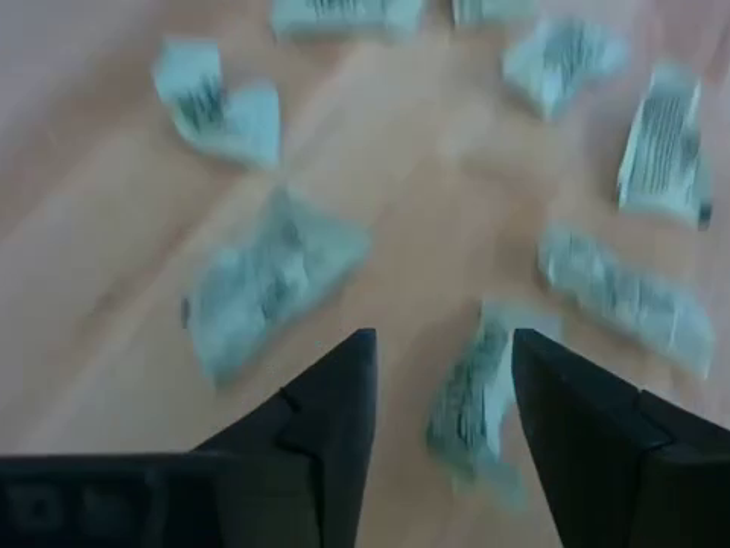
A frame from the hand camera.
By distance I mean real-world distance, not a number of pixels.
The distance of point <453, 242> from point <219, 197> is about 72 millimetres.
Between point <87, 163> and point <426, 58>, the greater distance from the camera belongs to point <426, 58>.
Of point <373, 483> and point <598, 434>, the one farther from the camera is point <373, 483>.
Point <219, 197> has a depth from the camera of 154 millimetres.
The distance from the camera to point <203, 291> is 134 millimetres.
